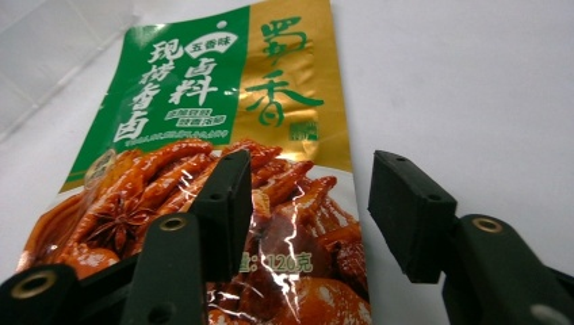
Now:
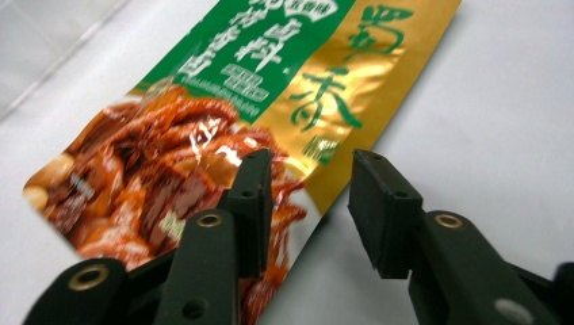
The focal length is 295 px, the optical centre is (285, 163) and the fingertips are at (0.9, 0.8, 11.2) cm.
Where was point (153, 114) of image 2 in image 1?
[115, 186]
